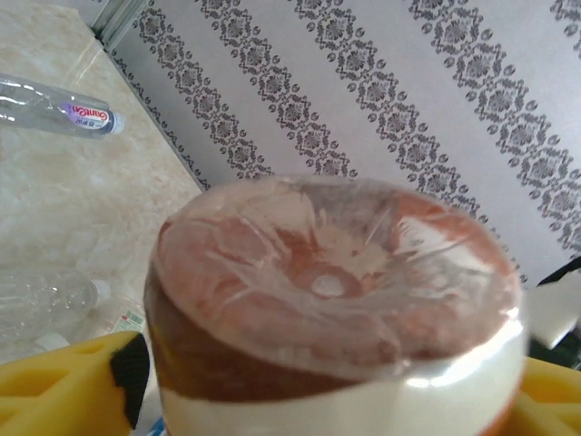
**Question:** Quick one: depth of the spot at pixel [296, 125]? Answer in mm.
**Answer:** roughly 638 millimeters

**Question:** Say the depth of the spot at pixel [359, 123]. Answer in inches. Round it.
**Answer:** roughly 24 inches

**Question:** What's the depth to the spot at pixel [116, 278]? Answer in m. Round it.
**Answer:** roughly 0.44 meters

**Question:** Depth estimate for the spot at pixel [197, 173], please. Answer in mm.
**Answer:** roughly 740 millimeters

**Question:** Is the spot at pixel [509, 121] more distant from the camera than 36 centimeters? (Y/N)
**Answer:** Y

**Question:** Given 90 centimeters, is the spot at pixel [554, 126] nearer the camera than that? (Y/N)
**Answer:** Y

